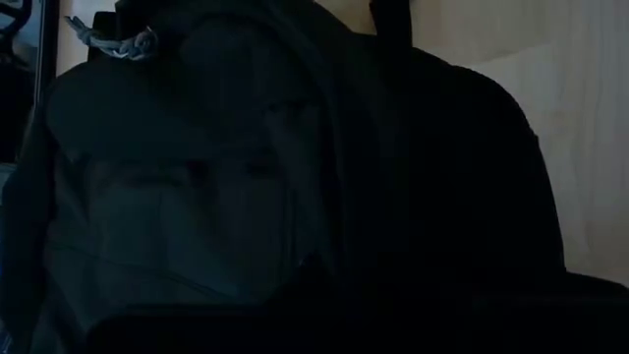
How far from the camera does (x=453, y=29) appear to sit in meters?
0.21

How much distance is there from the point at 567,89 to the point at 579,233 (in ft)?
0.26

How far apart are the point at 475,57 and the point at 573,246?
125 mm

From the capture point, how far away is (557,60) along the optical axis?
0.18 m

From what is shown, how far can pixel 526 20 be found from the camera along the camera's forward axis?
191 millimetres

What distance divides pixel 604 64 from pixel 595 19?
27 millimetres

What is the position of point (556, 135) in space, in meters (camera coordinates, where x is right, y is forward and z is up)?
(0.135, 0.178, 0.025)

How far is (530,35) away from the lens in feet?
0.62

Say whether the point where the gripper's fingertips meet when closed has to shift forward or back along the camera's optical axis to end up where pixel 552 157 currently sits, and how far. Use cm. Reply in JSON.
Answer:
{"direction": "forward", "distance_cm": 6.8}

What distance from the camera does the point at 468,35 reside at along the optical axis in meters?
0.21

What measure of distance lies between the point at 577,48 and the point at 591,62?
11 mm

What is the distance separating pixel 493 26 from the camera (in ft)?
0.66

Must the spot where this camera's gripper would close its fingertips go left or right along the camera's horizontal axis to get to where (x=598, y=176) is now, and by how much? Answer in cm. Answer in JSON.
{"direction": "right", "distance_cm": 13.9}

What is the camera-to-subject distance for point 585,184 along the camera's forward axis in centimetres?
16.9

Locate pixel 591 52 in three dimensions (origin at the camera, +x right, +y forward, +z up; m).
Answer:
(0.151, 0.174, 0.070)

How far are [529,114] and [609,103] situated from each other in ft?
0.12

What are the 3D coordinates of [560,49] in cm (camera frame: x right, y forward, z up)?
(14.0, 18.1, 7.5)

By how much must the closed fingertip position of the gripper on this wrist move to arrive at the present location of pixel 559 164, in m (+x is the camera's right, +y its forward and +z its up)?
(0.125, 0.066, 0.028)

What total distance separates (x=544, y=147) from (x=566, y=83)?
38mm

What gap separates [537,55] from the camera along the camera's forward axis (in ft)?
0.61

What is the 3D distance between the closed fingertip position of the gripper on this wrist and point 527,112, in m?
0.15

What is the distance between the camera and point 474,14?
20.6cm

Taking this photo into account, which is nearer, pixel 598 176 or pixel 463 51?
pixel 598 176

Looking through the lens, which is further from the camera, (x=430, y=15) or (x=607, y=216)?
(x=430, y=15)

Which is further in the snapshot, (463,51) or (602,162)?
(463,51)
